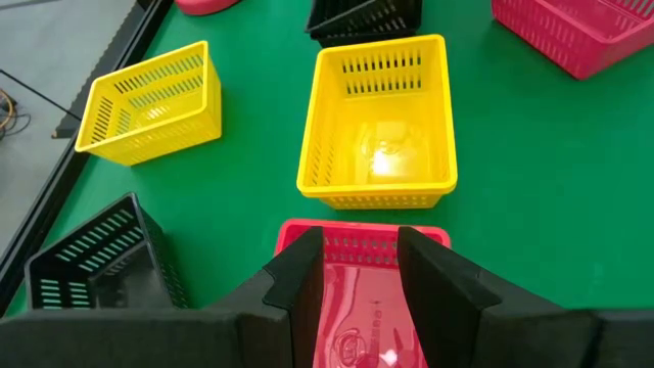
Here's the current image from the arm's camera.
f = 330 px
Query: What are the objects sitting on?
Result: A flat green work surface
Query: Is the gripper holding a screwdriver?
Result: No, there's no screwdriver in the gripper.
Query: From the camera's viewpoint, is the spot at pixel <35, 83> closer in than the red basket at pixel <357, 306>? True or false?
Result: false
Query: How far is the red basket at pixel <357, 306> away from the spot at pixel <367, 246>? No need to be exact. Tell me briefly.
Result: Around 5 centimetres, point to point.
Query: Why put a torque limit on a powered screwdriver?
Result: It keeps the tool from overtightening, which can strip threads or damage the part.
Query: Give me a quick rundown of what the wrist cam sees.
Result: Several plastic baskets in yellow, black and pinkish red are spread over a green surface. Two dark gripper fingers come in from the bottom, in front of one of the pinkish-red baskets. A black edge and a grey area with some cabling show at the upper left.
